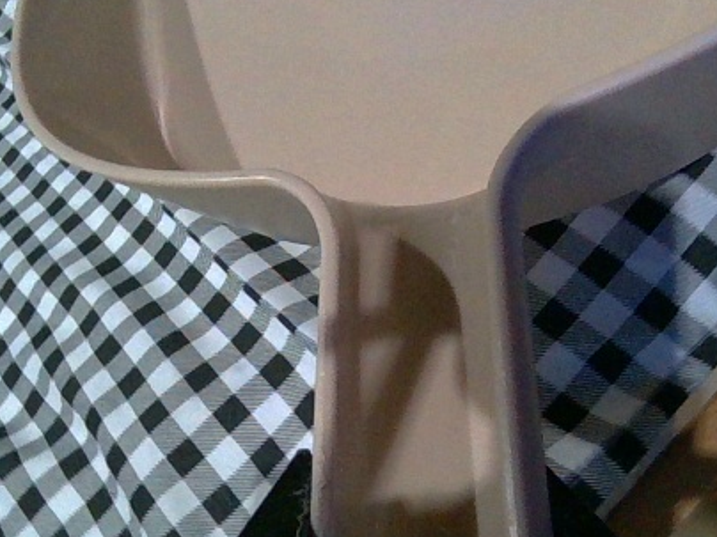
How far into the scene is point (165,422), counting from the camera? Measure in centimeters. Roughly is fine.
Depth: 24 centimeters.
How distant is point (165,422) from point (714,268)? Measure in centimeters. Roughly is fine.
Around 18 centimeters.
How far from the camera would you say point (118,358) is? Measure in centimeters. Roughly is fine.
It's roughly 26 centimeters from the lens.
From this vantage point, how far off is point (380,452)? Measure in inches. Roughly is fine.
Depth: 4 inches.
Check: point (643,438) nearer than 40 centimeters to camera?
Yes.
